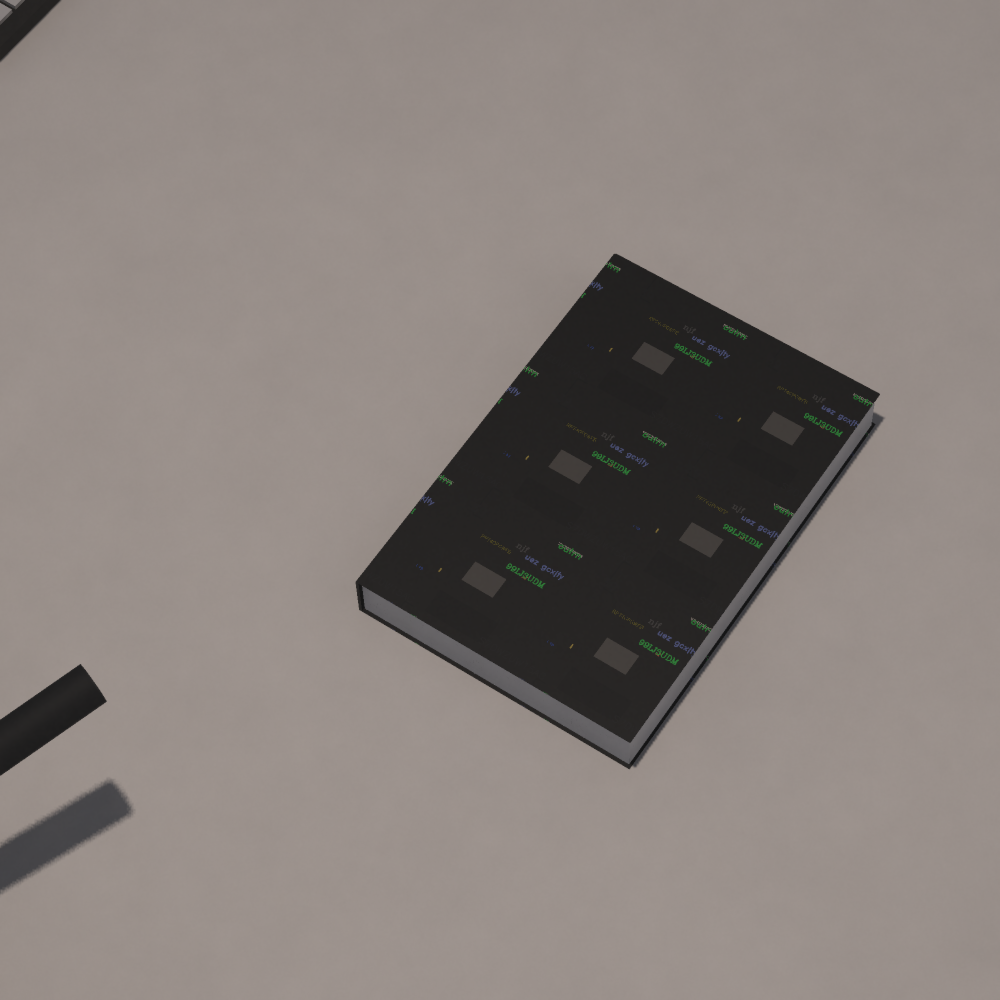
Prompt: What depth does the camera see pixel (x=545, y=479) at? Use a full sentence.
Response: Along the camera's viewing axis, pixel (x=545, y=479) is 1.63 m out.

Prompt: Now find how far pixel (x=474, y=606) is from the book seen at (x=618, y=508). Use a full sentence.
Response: In the real scene, the book seen at (x=618, y=508) and pixel (x=474, y=606) are separated by 0.10 m, point to point.

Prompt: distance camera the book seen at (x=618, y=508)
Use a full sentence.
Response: The book seen at (x=618, y=508) has a depth from the camera of 1.62 m.

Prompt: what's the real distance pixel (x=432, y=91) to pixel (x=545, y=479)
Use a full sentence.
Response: The estimated distance from pixel (x=545, y=479) to pixel (x=432, y=91) is 0.30 m.

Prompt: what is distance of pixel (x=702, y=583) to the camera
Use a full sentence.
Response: The photo places pixel (x=702, y=583) at a depth of 1.60 m.

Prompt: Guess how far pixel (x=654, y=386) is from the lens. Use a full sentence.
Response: The scene depth at pixel (x=654, y=386) is 1.66 m.

